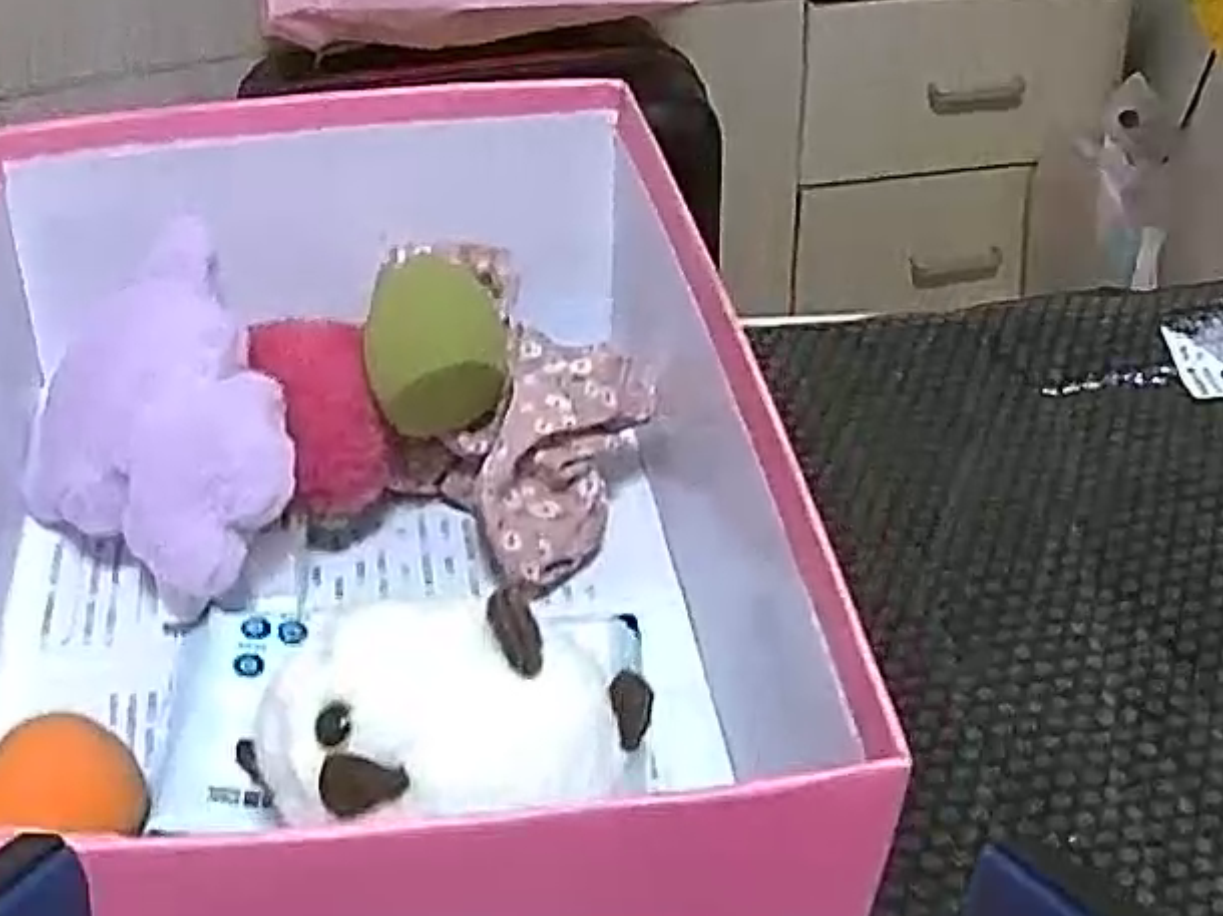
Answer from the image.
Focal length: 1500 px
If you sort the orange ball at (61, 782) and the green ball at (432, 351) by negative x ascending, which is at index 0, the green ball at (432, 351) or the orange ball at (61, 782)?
the green ball
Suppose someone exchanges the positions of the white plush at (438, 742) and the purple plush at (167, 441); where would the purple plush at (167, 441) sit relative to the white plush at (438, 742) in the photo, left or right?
right
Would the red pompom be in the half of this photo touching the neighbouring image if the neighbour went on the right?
no
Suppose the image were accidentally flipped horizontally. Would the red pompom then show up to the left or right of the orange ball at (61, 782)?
left
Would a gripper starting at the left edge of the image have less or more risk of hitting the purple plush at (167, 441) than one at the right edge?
more
